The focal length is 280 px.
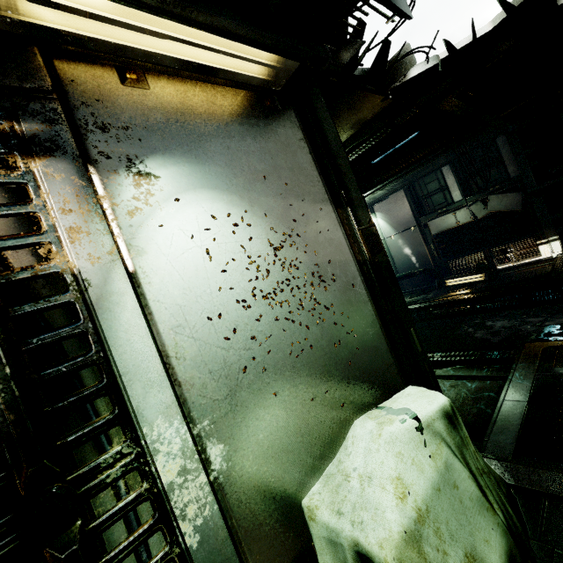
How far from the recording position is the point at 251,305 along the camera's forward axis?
1571mm

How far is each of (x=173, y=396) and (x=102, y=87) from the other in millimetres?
1501

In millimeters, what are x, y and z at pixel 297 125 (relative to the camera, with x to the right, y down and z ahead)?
(129, -1242, 2238)

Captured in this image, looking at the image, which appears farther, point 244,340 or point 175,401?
point 244,340

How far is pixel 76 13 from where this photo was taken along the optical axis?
1.21 m

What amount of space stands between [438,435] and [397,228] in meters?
12.9

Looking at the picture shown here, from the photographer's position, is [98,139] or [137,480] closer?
[137,480]

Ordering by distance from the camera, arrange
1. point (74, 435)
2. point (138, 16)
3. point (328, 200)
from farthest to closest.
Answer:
point (328, 200) → point (138, 16) → point (74, 435)

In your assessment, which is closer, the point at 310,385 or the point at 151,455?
the point at 151,455

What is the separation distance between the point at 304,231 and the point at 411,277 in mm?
12099

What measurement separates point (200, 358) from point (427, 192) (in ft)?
41.8

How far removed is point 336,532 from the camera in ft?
3.45

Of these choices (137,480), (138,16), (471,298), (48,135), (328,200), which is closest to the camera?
(137,480)

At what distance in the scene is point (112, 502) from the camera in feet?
3.35

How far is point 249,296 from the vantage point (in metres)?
1.58

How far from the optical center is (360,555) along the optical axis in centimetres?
96

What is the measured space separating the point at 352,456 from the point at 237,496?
0.56 m

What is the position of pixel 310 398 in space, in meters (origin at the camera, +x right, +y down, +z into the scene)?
(0.17, 0.69, 1.66)

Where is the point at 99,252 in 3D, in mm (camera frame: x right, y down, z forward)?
(-752, -122, 1165)

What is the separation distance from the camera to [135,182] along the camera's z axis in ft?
4.43

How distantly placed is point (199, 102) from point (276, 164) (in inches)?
23.6

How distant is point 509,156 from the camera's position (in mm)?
9453

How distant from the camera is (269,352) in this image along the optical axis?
1.44 metres
